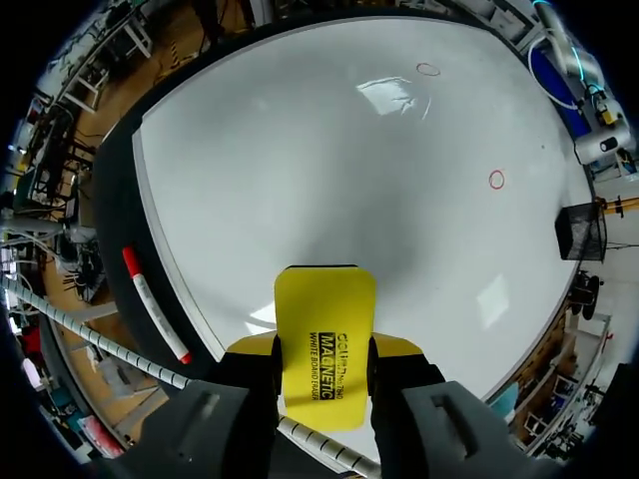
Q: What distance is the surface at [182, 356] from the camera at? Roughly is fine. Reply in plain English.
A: The surface at [182, 356] lies at roughly 0.16 m from the camera.
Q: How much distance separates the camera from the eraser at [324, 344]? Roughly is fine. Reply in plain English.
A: By my estimate, the eraser at [324, 344] is 0.09 m from the camera.
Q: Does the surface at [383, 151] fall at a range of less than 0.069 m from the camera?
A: No.
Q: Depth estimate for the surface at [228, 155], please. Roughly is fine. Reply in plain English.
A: The surface at [228, 155] sits 0.17 m from the camera.
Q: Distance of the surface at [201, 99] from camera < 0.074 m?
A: No.
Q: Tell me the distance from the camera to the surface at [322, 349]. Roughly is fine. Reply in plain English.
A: Measured from the camera, the surface at [322, 349] is 0.09 m away.
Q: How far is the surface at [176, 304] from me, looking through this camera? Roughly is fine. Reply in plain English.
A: From the lens, the surface at [176, 304] is about 0.17 m away.
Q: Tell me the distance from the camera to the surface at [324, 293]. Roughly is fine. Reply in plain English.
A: The camera sees the surface at [324, 293] at a depth of 0.09 m.
